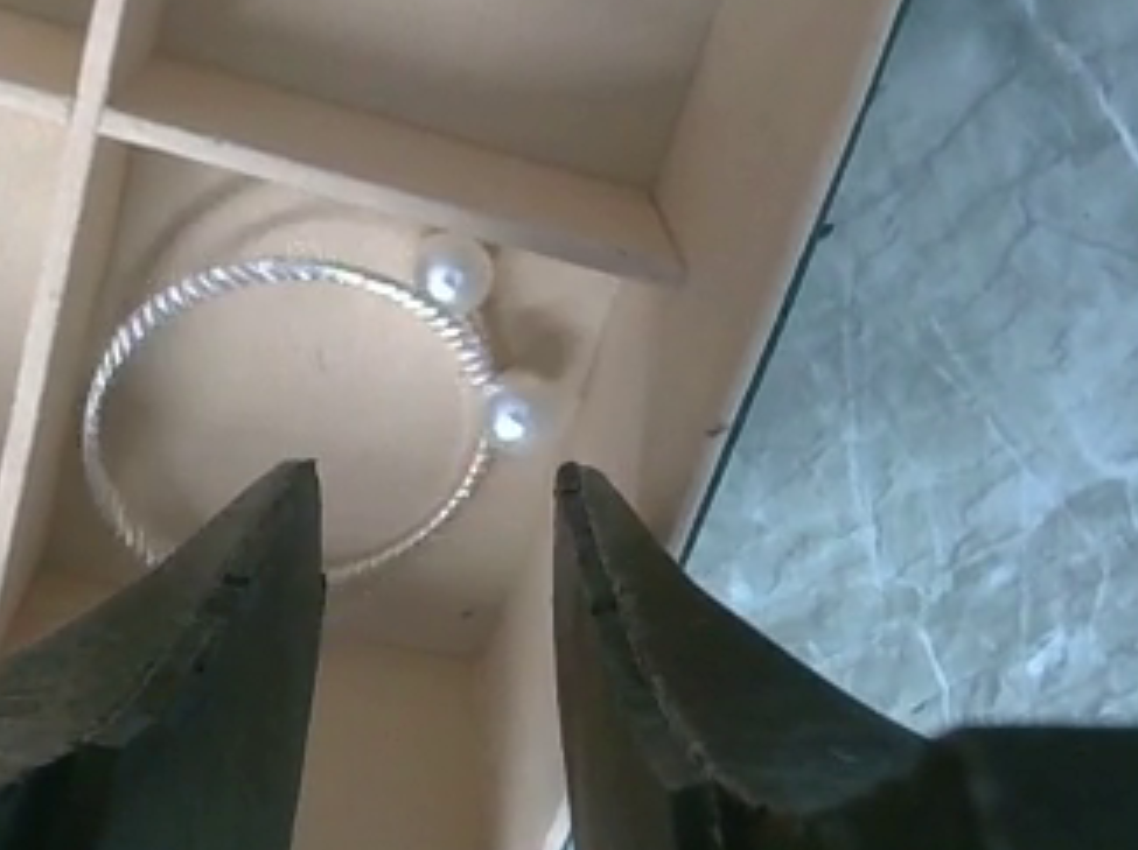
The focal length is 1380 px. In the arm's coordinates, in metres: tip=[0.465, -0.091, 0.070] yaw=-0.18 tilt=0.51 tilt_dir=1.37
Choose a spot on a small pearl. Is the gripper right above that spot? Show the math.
Small pearl: at (449, 264)
Where the gripper would land: (443, 331)
Error right in the picture ≈ 0.001 m
Error up in the picture ≈ 0.009 m
Picture right, in the arm's axes = (cos(yaw), sin(yaw)) = (cos(-0.18), sin(-0.18)) = (0.984, -0.179)
Picture up, in the arm's axes = (-sin(yaw), cos(yaw)) = (0.179, 0.984)
Move = error right * picture right + error up * picture up = 0.001 * (0.984, -0.179) + 0.009 * (0.179, 0.984) = (0.003, 0.009) m
Target = tip + move = (0.465, -0.091) + (0.003, 0.009) = (0.468, -0.082) m
Distance to move = sqrt(0.003^2 + 0.009^2) = 0.009 m
Lined up (within 0.02 m)? 0.009 < 0.02, so yes
